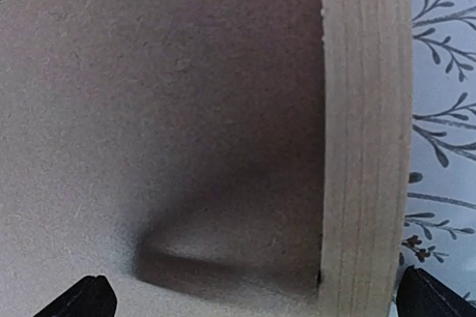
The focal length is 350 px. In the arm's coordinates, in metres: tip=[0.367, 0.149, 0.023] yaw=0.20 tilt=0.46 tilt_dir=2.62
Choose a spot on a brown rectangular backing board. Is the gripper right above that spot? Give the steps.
Brown rectangular backing board: at (118, 118)
Going straight down, the gripper lands at: (254, 295)
Error right in the image ~ -0.040 m
Error up in the image ~ 0.052 m
Image right, in the arm's axes = (cos(yaw), sin(yaw)) = (cos(0.20), sin(0.20)) = (0.980, 0.199)
Image up, in the arm's axes = (-sin(yaw), cos(yaw)) = (-0.199, 0.980)
Move = error right * image right + error up * image up = -0.040 * (0.980, 0.199) + 0.052 * (-0.199, 0.980) = (-0.050, 0.043) m
Goal = tip + move = (0.367, 0.149) + (-0.050, 0.043) = (0.317, 0.192) m
Distance to move = sqrt((-0.050)**2 + 0.043**2) = 0.066 m
Lined up (within 0.02 m)? 0.066 >= 0.02, so no
